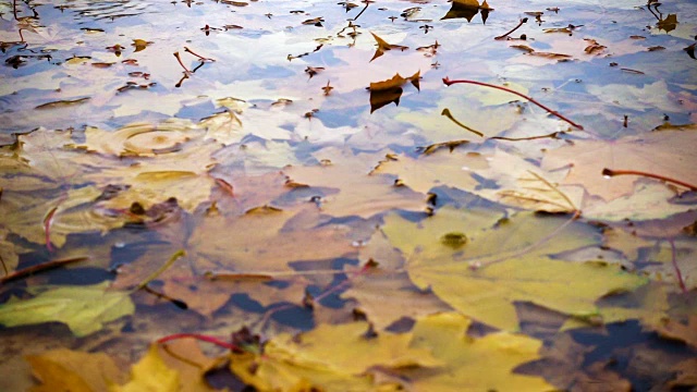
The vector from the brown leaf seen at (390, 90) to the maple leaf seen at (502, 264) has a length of 22.8 centimetres.
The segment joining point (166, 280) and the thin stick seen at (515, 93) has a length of 27.8 centimetres.
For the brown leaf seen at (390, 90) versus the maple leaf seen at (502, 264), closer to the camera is the maple leaf.
